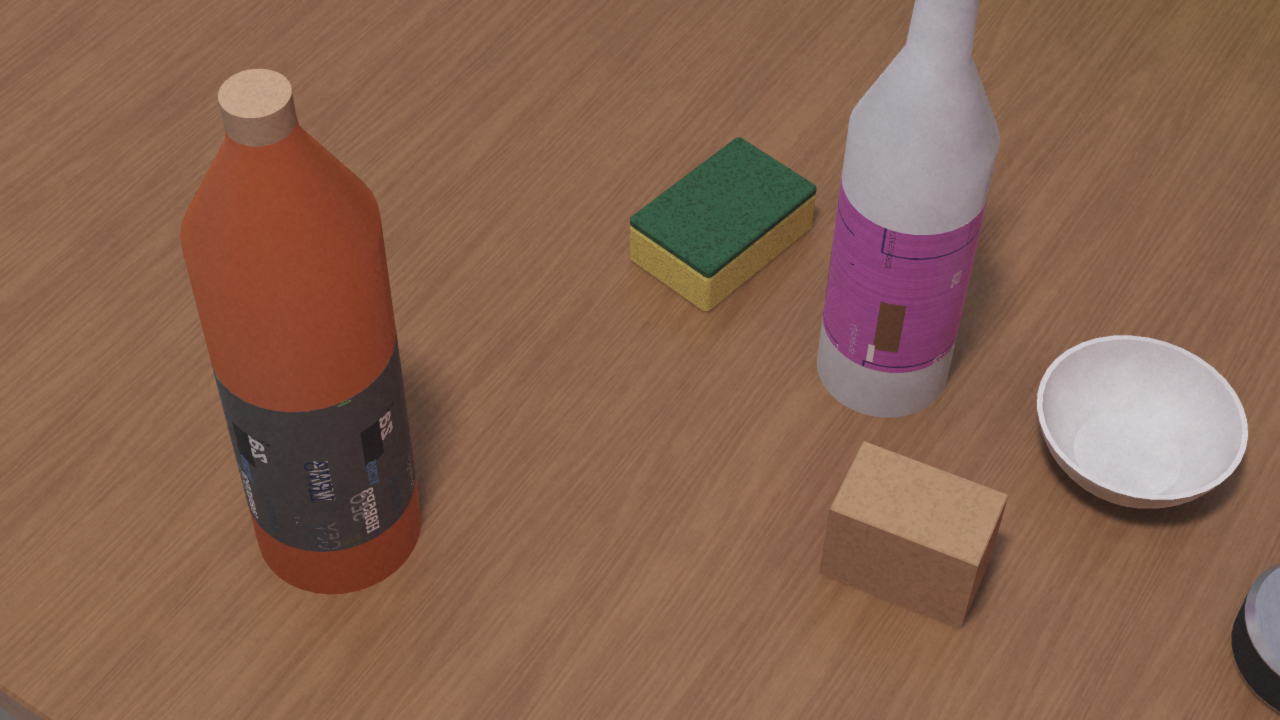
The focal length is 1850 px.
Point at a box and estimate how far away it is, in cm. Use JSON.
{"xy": [911, 534], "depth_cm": 92.6}
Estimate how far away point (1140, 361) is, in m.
1.044
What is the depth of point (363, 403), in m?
0.867
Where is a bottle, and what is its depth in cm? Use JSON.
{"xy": [303, 345], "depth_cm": 81.7}
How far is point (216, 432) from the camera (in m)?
1.038
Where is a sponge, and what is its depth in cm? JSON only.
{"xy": [722, 223], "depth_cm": 109.6}
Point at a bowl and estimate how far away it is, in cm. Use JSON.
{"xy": [1141, 421], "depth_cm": 104.6}
